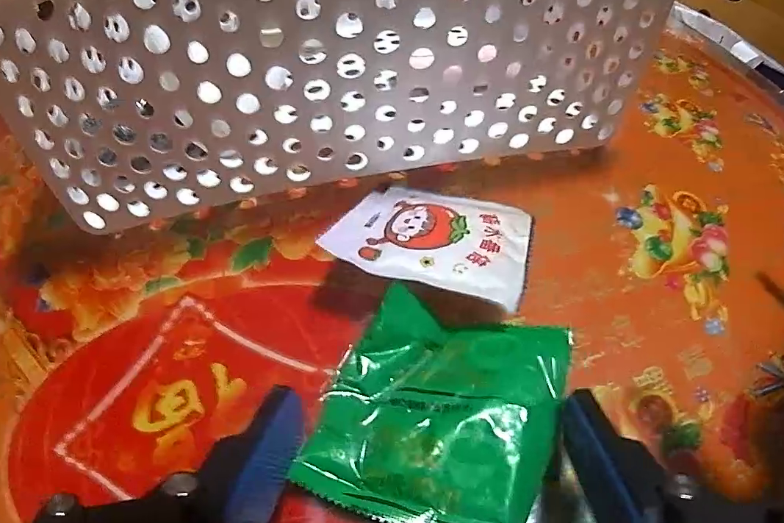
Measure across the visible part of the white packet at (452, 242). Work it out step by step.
Actual span ≈ 6.4 cm
Edges: (347, 213), (525, 263)
Apparent span = √((525 - 347)² + (263 - 213)²) = 185 px
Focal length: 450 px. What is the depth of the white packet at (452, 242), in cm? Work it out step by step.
Distance = focal length × actual span / apparent span = 450 × 6.4 / 185 = 15.6 cm
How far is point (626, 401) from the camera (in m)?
0.14
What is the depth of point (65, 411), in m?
0.12
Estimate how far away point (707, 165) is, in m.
0.23
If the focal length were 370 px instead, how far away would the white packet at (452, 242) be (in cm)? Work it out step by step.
Distance = focal length × actual span / apparent span = 370 × 6.4 / 185 = 12.8 cm
